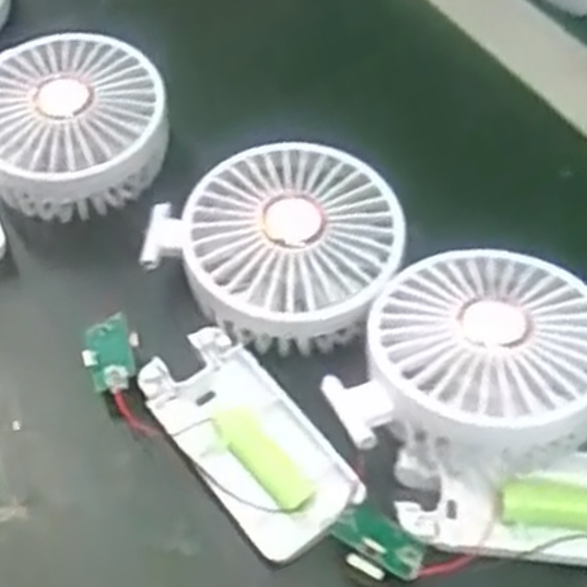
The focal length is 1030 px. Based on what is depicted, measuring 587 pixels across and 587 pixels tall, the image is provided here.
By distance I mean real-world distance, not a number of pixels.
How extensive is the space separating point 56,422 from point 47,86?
0.492 ft

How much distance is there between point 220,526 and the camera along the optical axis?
377 mm

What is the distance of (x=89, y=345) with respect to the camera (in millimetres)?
410

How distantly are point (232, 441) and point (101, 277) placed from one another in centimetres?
10.4

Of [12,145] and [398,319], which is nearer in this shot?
[398,319]

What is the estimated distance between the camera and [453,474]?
0.393 metres

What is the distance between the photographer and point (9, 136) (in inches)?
17.35

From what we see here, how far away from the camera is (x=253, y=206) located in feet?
1.357

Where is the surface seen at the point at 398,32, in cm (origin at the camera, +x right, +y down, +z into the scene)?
(5.5, -14.0, 55.5)

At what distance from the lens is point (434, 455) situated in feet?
1.283

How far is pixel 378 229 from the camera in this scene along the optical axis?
41.5 cm

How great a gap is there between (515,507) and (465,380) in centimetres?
5.1

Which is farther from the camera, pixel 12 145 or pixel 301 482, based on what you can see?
pixel 12 145

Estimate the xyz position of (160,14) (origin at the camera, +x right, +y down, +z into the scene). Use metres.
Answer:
(-0.074, -0.155, 0.562)

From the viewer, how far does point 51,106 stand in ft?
1.462

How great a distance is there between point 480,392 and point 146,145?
0.580 feet

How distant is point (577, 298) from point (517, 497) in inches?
2.99

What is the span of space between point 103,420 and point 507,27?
0.299 meters

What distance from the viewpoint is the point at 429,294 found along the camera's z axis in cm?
39.6

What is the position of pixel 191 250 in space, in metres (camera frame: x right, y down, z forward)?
(-0.040, -0.017, 0.404)

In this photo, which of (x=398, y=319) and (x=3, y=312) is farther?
(x=3, y=312)
